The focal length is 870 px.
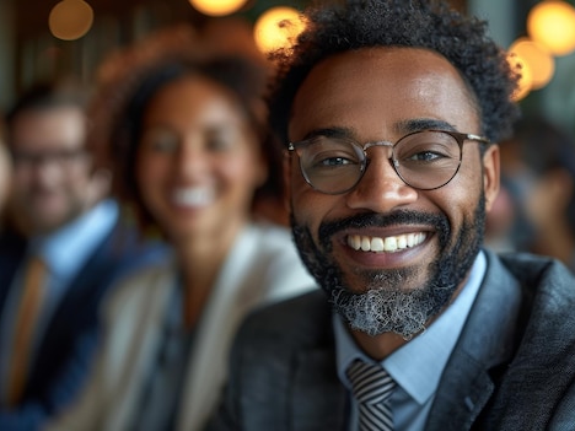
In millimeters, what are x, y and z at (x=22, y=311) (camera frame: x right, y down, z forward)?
(-939, 340, 3067)

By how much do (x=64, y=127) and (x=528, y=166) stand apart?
2046 mm

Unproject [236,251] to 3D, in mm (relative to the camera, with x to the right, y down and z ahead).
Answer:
(-143, 100, 2437)

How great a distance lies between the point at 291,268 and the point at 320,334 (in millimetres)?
574

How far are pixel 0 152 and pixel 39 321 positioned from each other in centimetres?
152

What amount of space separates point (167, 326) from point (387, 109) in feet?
4.29

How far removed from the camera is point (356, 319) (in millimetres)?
1338

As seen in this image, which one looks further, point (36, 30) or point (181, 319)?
point (36, 30)

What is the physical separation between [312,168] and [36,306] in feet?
6.34

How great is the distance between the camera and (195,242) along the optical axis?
2492mm

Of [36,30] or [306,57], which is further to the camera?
[36,30]

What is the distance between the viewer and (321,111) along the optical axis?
4.53 ft

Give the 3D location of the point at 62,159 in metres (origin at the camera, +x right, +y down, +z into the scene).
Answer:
(-0.87, -0.22, 3.33)

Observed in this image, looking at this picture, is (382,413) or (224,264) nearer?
(382,413)

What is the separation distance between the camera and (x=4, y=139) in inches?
167

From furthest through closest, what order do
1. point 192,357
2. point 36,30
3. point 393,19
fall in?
point 36,30
point 192,357
point 393,19

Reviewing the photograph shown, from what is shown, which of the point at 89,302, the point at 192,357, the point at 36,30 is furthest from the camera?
the point at 36,30

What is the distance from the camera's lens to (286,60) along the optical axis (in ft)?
4.95

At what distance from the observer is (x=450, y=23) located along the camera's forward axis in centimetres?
142

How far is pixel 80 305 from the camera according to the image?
291 cm

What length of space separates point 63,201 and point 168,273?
96 cm

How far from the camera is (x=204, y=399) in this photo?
2.16 meters

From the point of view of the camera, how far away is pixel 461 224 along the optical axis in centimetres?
135
